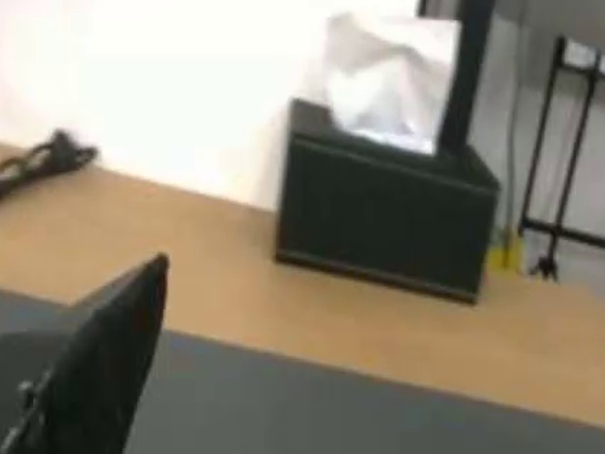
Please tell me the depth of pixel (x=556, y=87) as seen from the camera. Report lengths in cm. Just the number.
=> 287.3
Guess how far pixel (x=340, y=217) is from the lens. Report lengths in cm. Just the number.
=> 66.1
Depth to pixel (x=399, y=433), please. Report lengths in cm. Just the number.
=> 47.4
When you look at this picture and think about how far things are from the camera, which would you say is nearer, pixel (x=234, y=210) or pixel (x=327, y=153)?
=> pixel (x=327, y=153)
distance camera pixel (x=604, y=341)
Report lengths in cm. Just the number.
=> 67.4
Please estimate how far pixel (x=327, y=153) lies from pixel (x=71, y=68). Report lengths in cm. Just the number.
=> 29.8
